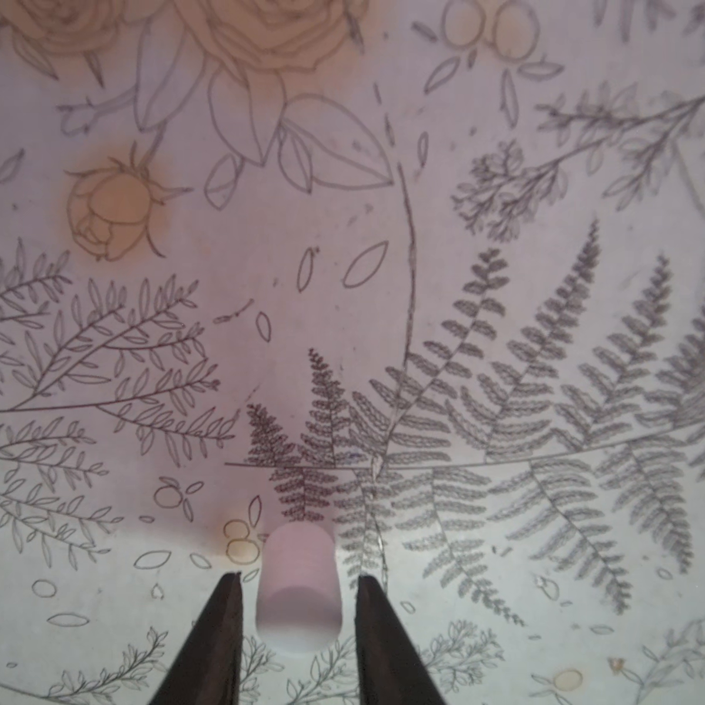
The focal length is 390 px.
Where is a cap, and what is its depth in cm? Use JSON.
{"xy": [296, 601], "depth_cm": 8.6}
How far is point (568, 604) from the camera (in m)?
0.111
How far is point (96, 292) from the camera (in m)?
0.087
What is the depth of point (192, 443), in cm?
9.6
